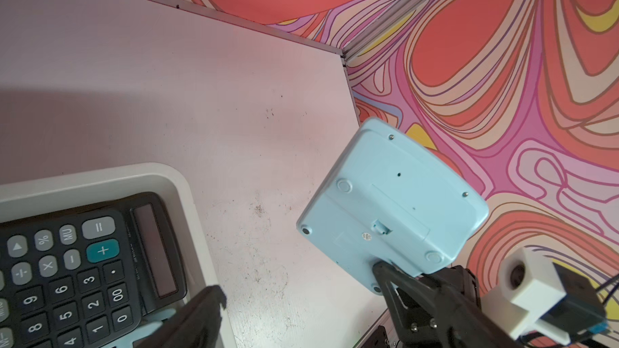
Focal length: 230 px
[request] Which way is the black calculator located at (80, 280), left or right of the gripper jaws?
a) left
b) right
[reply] a
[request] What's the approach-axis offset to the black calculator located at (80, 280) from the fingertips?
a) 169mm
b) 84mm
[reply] b
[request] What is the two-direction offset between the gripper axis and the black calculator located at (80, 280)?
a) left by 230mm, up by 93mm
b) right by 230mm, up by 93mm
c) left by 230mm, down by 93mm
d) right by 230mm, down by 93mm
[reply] c
